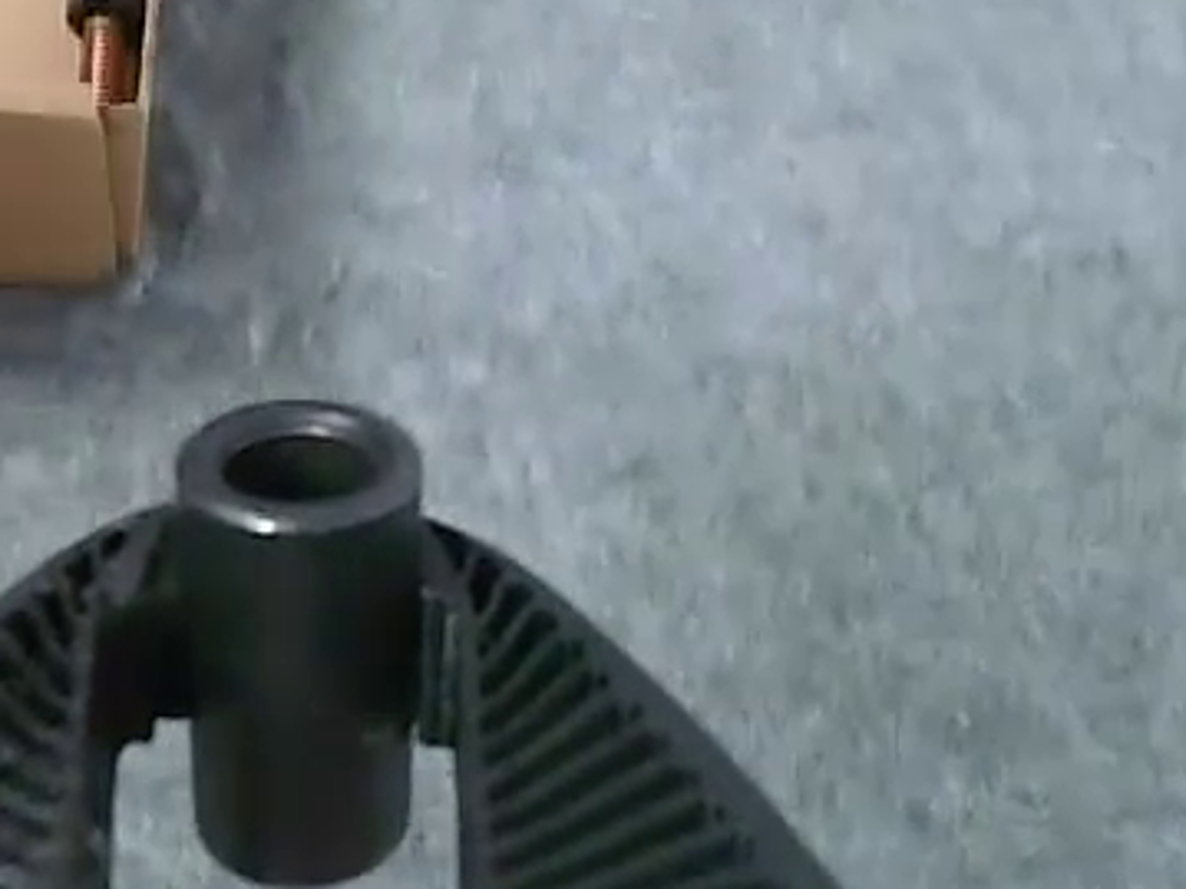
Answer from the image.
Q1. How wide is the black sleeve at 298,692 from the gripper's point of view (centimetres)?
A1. 1.9 centimetres

